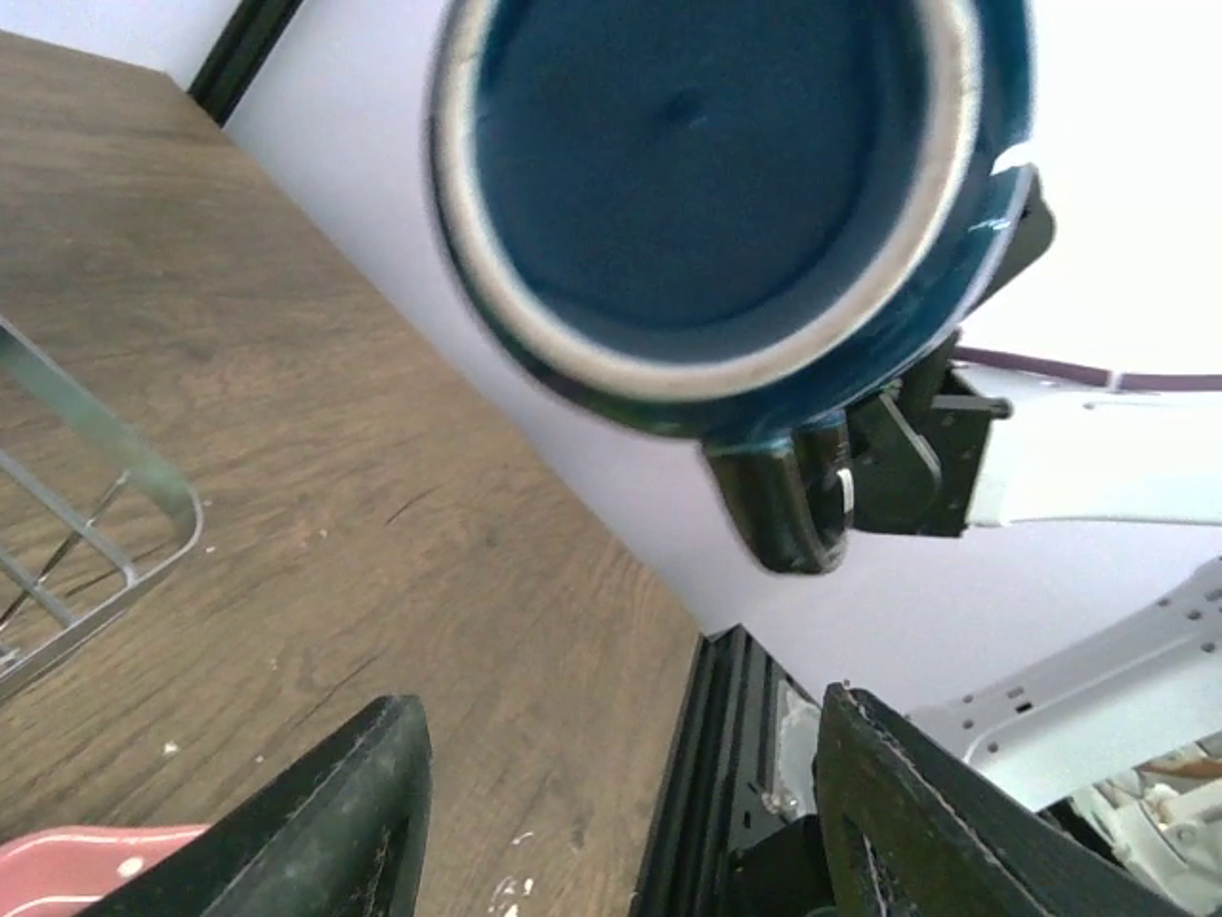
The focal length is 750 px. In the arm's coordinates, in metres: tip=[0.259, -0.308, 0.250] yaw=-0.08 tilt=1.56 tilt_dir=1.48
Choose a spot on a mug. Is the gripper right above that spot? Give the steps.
Mug: pixel (707, 172)
Where the gripper would land: below the image
Error right in the image ≈ -0.036 m
Error up in the image ≈ 0.035 m
Image right, in the arm's axes = (cos(yaw), sin(yaw)) = (cos(-0.08), sin(-0.08)) = (0.997, -0.080)
Image up, in the arm's axes = (-sin(yaw), cos(yaw)) = (0.080, 0.997)
Move = error right * image right + error up * image up = -0.036 * (0.997, -0.080) + 0.035 * (0.080, 0.997) = (-0.033, 0.038) m
Target = tip + move = (0.259, -0.308) + (-0.033, 0.038) = (0.226, -0.270) m
Length of the move = sqrt((-0.033)^2 + 0.038^2) = 0.050 m
Lined up (within 0.02 m)? 0.050 >= 0.02, so no
